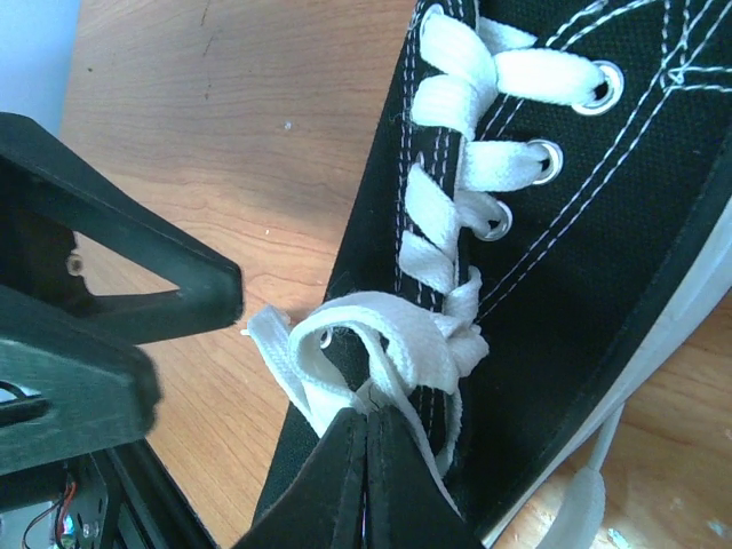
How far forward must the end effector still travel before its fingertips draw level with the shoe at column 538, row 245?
1.7 centimeters

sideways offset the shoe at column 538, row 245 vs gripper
right 3.5 centimeters

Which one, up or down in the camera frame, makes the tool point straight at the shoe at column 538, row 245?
up

